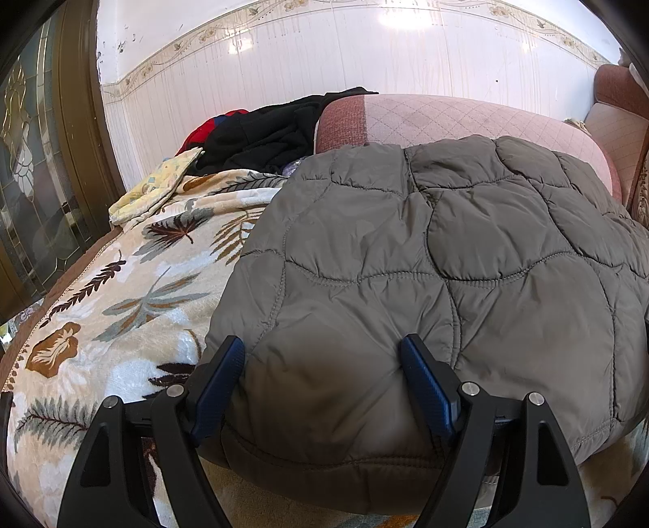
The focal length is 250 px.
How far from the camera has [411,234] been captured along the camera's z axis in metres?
0.142

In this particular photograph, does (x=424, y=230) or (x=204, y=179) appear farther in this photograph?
(x=204, y=179)

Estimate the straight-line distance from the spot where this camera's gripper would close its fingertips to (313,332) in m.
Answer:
0.024

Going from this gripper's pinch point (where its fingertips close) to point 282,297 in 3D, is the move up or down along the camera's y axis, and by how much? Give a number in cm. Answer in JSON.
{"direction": "up", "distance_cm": 2.2}

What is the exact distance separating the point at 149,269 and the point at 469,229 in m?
0.392

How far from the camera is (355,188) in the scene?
0.190 metres

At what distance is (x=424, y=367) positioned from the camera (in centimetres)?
8.1

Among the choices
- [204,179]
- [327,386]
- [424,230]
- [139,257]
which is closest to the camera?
[327,386]

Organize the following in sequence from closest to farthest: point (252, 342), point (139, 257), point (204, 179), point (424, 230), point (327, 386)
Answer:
point (327, 386) → point (252, 342) → point (424, 230) → point (139, 257) → point (204, 179)

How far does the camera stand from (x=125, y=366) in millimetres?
131

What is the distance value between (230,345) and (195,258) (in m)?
0.257

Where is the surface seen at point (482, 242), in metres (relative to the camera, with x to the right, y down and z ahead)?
(0.087, -0.016, 0.116)

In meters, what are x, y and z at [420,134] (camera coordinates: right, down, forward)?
(0.161, -0.230, 0.347)

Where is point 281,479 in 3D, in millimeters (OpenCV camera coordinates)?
(-18, 88, 77)

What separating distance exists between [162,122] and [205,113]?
0.207 m

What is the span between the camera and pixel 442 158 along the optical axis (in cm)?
18.9

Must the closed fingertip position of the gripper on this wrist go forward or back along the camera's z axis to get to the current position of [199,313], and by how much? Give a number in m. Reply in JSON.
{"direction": "forward", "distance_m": 0.066}

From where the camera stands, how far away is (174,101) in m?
0.597

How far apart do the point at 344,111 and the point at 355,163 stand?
11.10 inches

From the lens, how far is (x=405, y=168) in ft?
0.687

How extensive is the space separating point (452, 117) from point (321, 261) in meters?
0.404

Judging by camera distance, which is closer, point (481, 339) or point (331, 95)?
point (481, 339)

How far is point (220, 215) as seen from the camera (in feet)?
1.259

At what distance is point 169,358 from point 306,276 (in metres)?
0.126

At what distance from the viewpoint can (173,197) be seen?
1.629ft

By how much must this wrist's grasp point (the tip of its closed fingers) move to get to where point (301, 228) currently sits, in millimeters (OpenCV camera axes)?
(-14, -63, 29)
